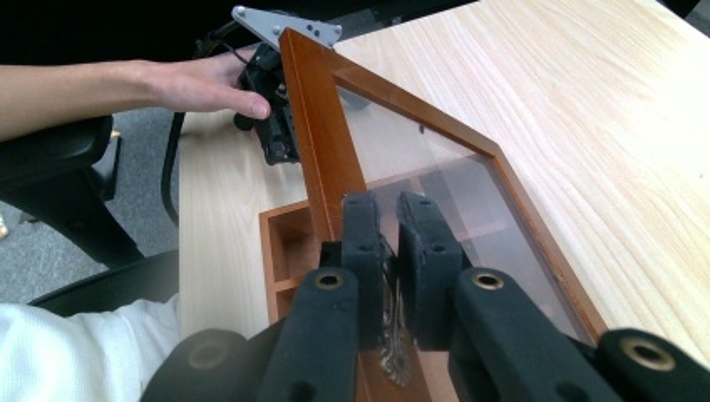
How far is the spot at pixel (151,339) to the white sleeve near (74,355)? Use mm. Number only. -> 65
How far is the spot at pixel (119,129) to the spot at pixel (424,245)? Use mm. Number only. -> 1618
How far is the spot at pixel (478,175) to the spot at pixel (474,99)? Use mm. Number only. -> 152
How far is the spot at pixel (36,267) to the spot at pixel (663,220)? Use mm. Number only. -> 1467
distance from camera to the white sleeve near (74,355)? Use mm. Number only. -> 333
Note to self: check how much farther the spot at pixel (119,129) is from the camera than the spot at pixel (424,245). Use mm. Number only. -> 1305
